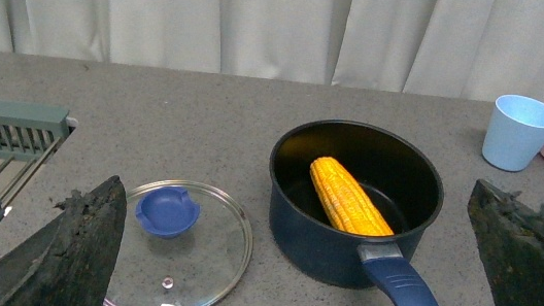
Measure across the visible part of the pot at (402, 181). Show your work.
True span ≈ 13.3 cm
Edges: (283, 252), (422, 234)
Span in the image = √((422 − 283)² + (252 − 234)²) = 140 px
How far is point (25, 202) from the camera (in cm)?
46.5
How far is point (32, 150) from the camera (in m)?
0.628
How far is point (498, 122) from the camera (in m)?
0.541
